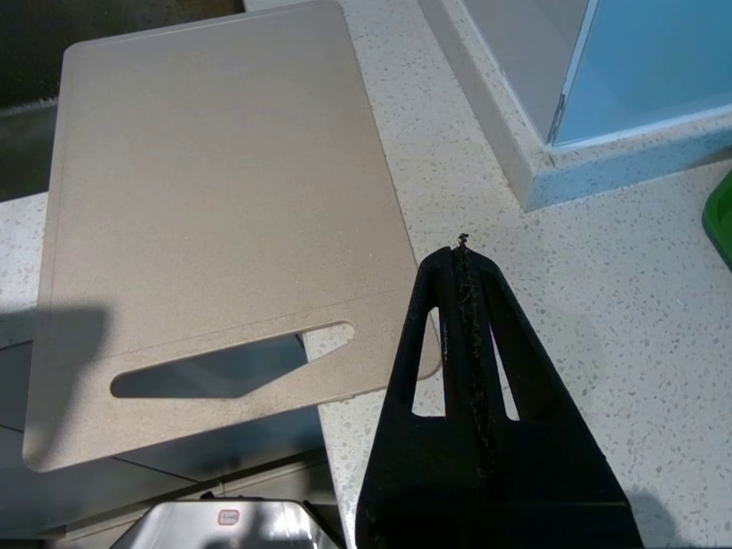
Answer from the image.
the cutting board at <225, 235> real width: 261 mm.
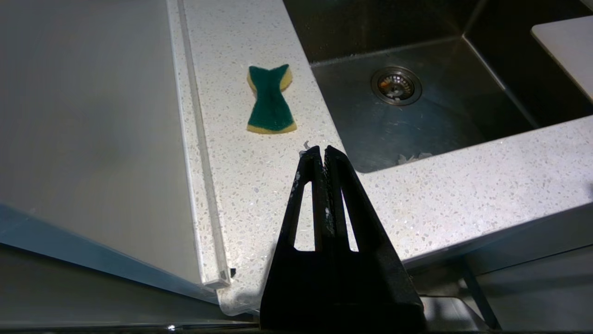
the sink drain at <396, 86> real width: 107 mm.
